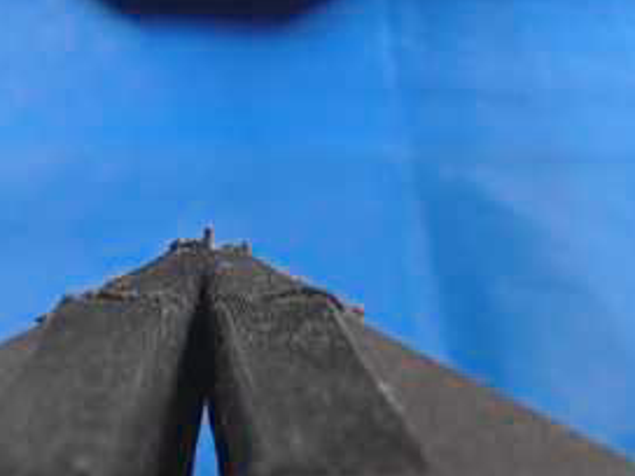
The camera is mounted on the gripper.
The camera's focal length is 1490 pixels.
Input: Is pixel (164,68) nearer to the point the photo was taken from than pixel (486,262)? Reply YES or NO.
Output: NO.
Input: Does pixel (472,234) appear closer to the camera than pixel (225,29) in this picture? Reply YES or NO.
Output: YES.
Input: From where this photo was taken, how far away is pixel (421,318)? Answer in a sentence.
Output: The range from the camera to pixel (421,318) is 572 mm.
